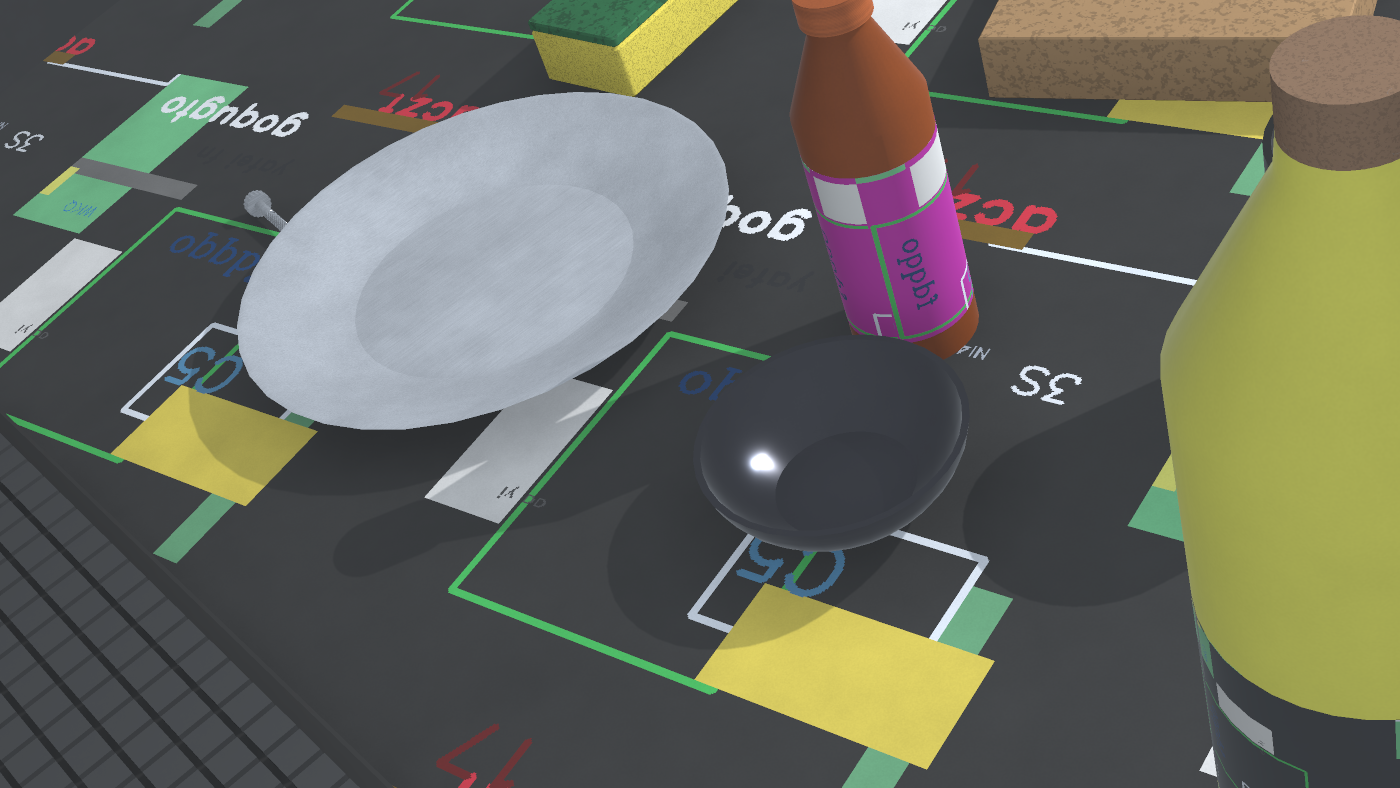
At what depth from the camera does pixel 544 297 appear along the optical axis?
893 mm

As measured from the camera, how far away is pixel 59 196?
110.9cm

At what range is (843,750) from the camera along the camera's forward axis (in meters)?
0.653

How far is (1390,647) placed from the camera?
0.408 m

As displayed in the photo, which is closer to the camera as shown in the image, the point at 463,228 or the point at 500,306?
the point at 500,306

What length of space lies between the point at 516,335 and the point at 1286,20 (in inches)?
15.28

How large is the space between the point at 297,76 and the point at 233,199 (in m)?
0.124

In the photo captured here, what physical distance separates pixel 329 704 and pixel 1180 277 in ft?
1.318

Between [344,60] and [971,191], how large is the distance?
17.94 inches

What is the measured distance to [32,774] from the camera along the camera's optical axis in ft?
2.402

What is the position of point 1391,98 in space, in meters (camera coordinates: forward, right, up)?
(0.345, 0.131, 0.056)

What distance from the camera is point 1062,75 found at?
892 millimetres

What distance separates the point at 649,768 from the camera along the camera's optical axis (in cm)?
67.1

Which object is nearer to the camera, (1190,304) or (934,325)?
(1190,304)

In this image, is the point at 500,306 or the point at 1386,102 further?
the point at 500,306

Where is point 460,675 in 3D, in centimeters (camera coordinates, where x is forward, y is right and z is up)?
(73.1, -9.6, -11.3)

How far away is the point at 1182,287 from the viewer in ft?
2.561

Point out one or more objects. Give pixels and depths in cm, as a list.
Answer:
- bottle [879,181]: 72.3 cm
- bolt [262,208]: 101.4 cm
